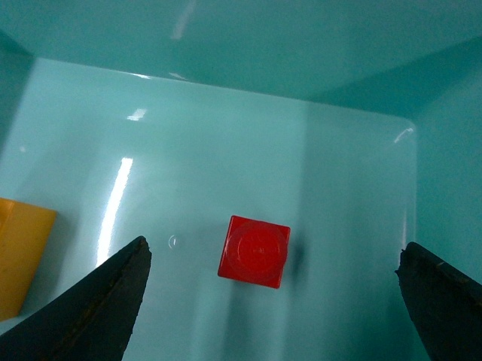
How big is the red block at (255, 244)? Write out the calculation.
Actual size ≈ 2.8 cm
Endpoints: (248, 282), (261, 221)
Size in the image = √((261 − 248)² + (282 − 221)²) = 62 px
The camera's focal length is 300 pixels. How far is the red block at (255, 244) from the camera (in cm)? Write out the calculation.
Distance from the camera = focal length × actual size / size in the image = 300 × 2.8 / 62 = 13.5 cm
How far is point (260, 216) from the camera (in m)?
0.181
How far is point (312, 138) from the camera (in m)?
0.192
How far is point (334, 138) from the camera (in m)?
0.193
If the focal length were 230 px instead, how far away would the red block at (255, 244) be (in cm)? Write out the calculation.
Distance from the camera = focal length × actual size / size in the image = 230 × 2.8 / 62 = 10.4 cm
